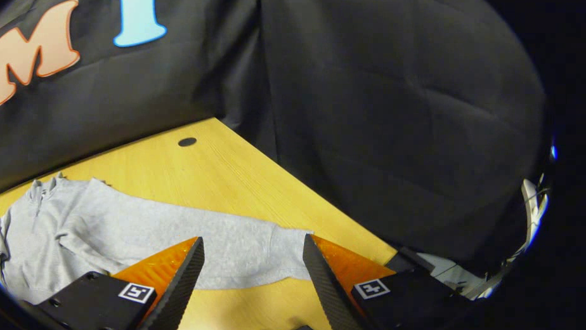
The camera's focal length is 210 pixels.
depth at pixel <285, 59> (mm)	714
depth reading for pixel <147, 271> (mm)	76
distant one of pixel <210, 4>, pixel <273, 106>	pixel <273, 106>
